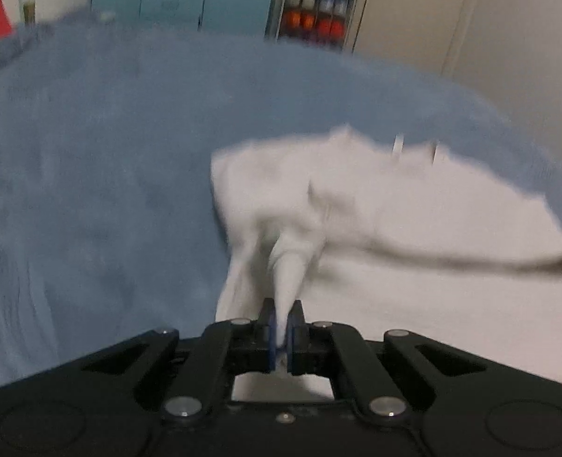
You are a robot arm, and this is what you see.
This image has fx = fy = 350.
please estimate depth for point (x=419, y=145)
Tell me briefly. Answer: 0.575 meters.
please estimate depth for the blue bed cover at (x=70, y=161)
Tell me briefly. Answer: 0.374 meters.
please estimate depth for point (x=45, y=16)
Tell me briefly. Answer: 1.166 meters.
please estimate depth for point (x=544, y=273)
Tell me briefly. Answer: 0.350 meters.
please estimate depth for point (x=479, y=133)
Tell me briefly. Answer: 0.710 meters.
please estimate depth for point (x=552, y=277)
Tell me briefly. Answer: 0.346 meters.
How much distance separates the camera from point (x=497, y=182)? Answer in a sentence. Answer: Its depth is about 0.506 meters.
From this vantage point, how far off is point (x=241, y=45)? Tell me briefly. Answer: Maybe 0.945 meters.
